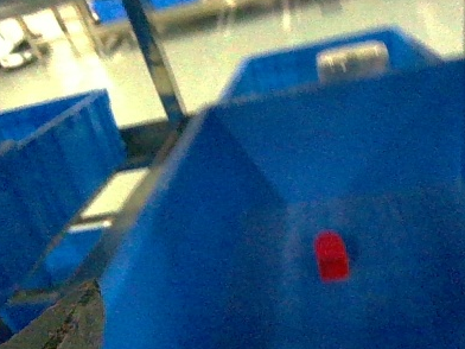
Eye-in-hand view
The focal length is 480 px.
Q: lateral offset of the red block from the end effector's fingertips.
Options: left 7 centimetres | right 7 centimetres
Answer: right 7 centimetres
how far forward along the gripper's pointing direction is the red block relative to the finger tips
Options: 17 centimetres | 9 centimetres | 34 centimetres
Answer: 34 centimetres
